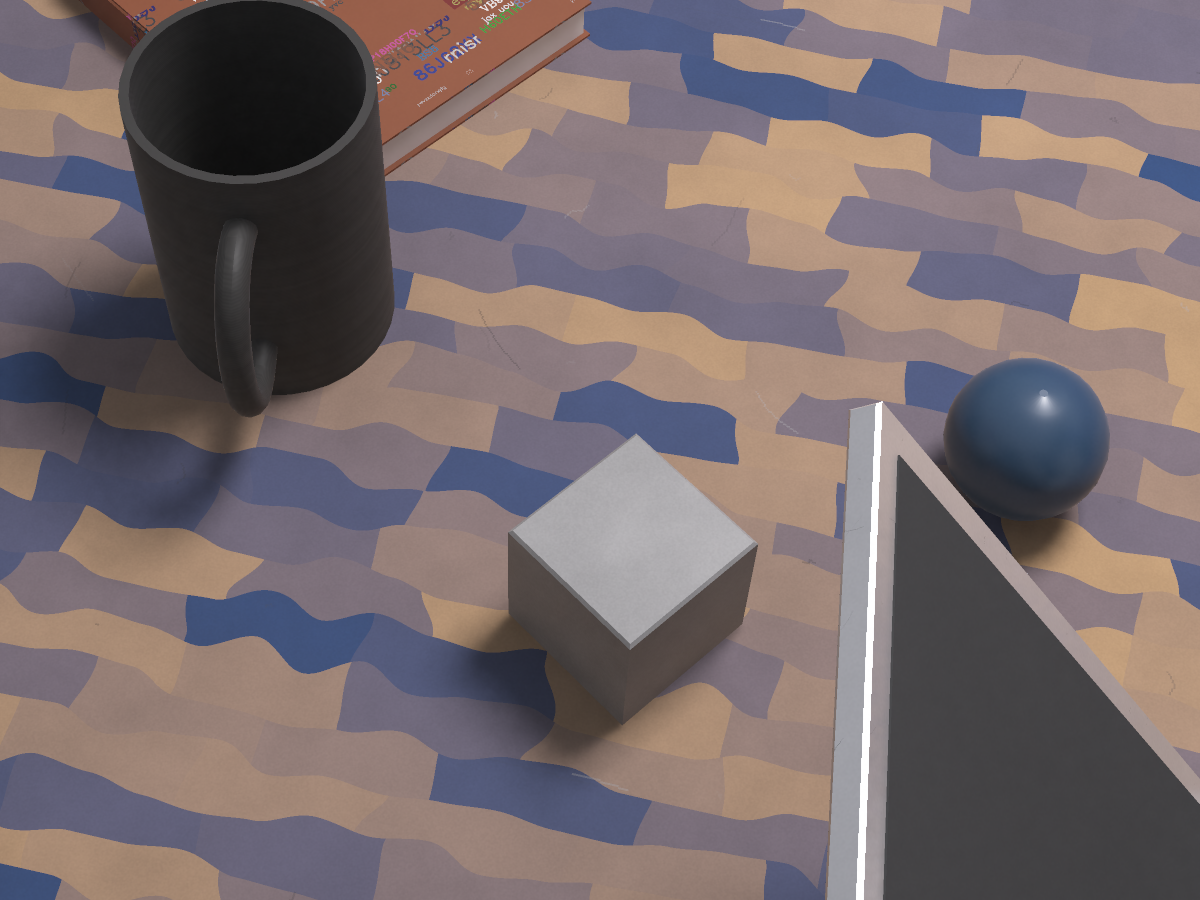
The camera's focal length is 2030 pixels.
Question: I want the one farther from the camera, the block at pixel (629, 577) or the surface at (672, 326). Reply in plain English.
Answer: That would be the surface at (672, 326).

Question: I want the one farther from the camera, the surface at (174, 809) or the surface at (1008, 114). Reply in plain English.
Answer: That would be the surface at (1008, 114).

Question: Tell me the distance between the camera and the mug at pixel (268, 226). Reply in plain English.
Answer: Around 585mm.

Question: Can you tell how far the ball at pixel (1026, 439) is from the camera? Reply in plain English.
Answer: Depth: 602mm.

